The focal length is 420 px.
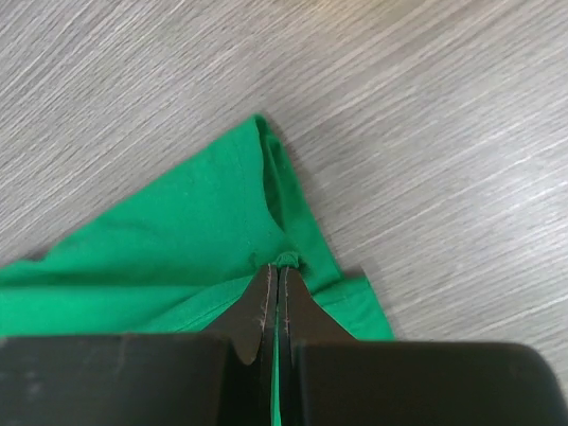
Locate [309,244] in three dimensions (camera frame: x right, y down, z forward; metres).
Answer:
(0.014, 0.016, 0.217)

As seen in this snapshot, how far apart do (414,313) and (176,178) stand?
0.15 metres

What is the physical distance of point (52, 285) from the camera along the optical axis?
0.857ft

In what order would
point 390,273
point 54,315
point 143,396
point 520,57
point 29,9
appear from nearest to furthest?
point 143,396 < point 520,57 < point 390,273 < point 29,9 < point 54,315

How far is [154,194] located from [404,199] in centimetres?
13.6

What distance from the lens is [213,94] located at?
0.22 m

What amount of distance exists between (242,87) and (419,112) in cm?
9.0

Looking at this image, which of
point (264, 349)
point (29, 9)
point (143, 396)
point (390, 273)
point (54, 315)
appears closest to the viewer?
point (143, 396)

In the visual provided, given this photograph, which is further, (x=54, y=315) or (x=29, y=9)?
(x=54, y=315)

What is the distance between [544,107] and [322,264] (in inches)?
4.94

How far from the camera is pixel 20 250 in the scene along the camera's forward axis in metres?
0.27

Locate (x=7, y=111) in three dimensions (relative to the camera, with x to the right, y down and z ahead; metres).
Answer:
(-0.169, -0.062, 0.255)

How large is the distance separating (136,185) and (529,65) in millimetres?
209

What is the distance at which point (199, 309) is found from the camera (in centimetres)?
23.8

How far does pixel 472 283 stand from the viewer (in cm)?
20.5

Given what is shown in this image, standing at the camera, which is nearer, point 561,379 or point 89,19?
point 561,379

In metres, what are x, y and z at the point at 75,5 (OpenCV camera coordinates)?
(-0.115, -0.114, 0.232)

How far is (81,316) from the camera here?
259 millimetres

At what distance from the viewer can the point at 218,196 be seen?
0.22 m

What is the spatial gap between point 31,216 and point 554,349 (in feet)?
1.01

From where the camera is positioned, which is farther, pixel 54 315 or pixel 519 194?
pixel 54 315

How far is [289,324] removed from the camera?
0.09 m

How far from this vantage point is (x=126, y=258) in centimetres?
24.4
